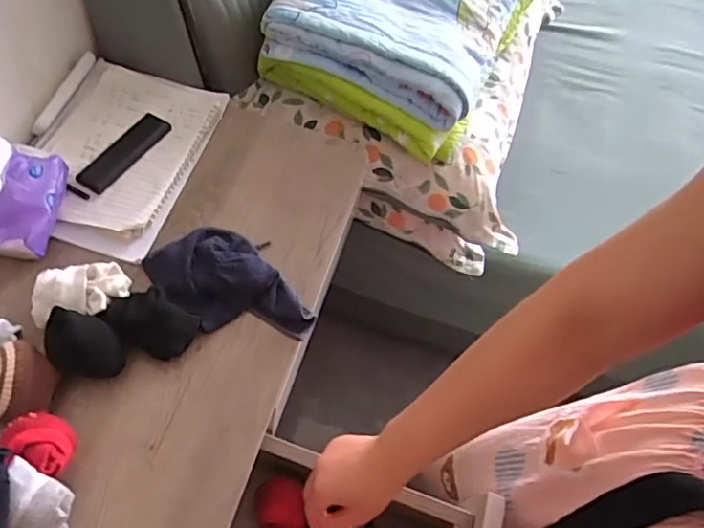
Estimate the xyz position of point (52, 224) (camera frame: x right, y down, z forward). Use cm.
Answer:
(-34.5, -4.5, 62.8)

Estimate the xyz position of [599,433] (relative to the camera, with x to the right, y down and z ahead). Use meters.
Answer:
(0.212, 0.147, 0.543)

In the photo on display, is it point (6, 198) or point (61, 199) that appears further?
point (61, 199)

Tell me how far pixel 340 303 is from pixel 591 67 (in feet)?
2.271

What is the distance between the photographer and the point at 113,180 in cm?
68.4

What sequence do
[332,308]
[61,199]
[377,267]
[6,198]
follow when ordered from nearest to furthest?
[6,198] → [61,199] → [377,267] → [332,308]

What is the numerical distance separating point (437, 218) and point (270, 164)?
0.923 ft

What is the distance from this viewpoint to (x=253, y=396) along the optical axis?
60.9 cm

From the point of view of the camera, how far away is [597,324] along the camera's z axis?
1.357 ft

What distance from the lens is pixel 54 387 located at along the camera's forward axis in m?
0.543

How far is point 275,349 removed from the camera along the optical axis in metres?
0.629

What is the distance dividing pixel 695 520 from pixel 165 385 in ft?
1.495

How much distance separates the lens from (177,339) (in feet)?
1.908

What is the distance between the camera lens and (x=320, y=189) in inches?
29.46

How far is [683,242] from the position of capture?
0.362 meters

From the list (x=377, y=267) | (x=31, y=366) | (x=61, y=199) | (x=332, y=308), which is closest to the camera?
(x=31, y=366)

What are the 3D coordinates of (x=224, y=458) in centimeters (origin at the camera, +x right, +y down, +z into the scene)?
(-13.0, 19.6, 57.8)

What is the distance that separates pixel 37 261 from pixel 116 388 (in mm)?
179

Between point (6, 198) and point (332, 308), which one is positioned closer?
point (6, 198)

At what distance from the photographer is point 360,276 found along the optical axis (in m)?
1.073

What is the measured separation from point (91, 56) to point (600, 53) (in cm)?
99.6

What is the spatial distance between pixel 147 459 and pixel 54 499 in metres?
0.102

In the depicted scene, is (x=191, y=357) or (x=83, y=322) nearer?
(x=83, y=322)
